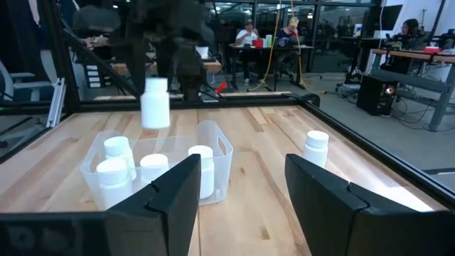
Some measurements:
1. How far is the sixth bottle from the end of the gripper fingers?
approx. 321 millimetres
